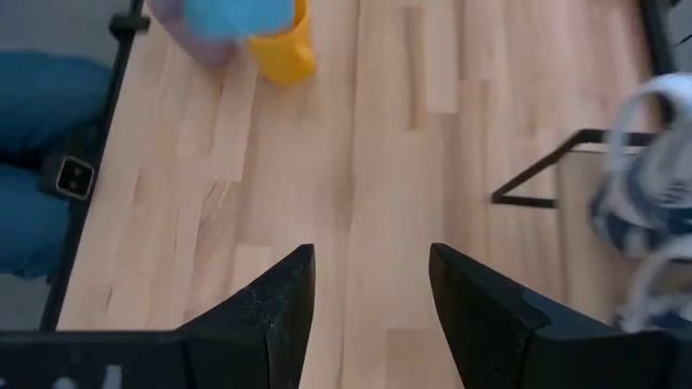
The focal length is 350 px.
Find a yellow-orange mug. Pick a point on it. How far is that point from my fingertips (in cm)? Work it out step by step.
Where the fingertips would meet: pixel (375, 256), depth ≈ 10.9 cm
Yellow-orange mug: pixel (282, 52), depth ≈ 40.9 cm
Ahead = object depth - fingertip depth = 40.9 - 10.9 = 30.0 cm
Right of the fingertips ≈ -7.9 cm
Down from the fingertips ≈ -18.8 cm
Straight-line distance = sqrt(ahead^2 + right^2 + down^2) = sqrt(30.0^2 + (-7.9)^2 + (-18.8)^2) = 36.3 cm
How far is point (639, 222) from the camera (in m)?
0.204
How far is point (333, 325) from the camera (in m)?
0.388
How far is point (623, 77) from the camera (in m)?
0.458
